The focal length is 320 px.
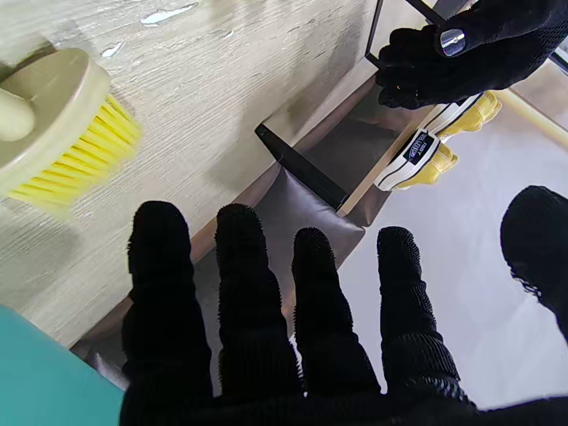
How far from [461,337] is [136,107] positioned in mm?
599

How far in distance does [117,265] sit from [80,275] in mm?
56

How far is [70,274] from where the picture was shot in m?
0.321

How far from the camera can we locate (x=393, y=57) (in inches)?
10.28

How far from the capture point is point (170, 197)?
1.248 ft

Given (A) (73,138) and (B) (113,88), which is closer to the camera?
(A) (73,138)

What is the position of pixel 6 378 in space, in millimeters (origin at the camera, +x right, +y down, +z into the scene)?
(-158, 95, 203)

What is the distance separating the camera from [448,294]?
57.7cm

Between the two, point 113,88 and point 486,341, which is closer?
point 113,88

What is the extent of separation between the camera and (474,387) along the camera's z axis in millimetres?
516

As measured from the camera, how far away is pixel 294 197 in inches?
24.34

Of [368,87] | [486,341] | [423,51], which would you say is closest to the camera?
[423,51]

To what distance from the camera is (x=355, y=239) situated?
601 mm

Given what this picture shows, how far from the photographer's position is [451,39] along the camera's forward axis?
0.607ft

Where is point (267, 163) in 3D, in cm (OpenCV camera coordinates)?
(-2.8, -9.0, 59.5)

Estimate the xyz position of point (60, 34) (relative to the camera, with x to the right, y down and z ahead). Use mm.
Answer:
(-104, -84, 162)

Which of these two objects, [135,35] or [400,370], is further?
[135,35]

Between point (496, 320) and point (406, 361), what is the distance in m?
0.617

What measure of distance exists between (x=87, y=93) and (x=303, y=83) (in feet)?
1.195

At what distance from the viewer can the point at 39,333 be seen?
24.9 cm

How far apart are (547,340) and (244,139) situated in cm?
67.1

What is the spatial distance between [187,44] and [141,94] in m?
0.047

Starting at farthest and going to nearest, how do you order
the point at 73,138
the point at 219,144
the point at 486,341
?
the point at 486,341 > the point at 219,144 > the point at 73,138
